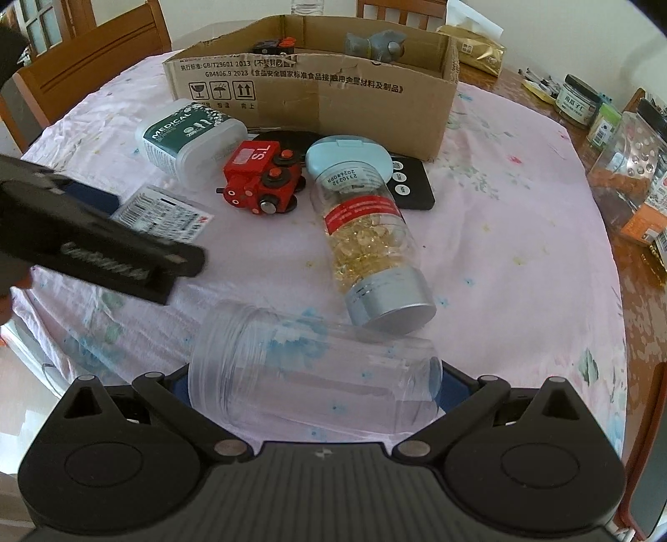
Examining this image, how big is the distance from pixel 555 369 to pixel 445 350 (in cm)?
7.9

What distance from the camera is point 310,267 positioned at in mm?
180

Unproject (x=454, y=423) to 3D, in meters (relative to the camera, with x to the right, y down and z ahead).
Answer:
(0.031, 0.033, 0.064)

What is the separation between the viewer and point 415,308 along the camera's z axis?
0.125 m

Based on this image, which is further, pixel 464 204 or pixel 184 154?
pixel 464 204

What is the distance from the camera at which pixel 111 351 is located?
0.148 m

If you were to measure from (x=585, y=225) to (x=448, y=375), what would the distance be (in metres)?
0.243

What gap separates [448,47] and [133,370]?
0.472m

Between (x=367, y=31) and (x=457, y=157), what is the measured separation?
0.253m

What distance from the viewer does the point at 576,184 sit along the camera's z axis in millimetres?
242

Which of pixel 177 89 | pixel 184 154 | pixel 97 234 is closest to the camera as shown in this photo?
pixel 97 234

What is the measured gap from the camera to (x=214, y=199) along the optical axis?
20.7 cm

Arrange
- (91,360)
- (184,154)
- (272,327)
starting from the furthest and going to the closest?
(184,154), (91,360), (272,327)

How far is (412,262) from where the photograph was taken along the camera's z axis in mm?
137

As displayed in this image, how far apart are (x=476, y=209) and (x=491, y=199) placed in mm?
23

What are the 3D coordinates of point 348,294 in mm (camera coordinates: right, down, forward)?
(11, 4, 138)

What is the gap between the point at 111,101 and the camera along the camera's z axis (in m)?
0.315

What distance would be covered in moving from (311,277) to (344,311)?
28 mm

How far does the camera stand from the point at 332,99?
0.663 feet

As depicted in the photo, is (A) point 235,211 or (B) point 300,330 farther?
(A) point 235,211

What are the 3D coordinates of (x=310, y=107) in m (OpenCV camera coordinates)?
(-0.010, -0.139, 0.213)

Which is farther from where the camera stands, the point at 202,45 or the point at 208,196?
the point at 202,45

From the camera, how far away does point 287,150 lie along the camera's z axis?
189 millimetres
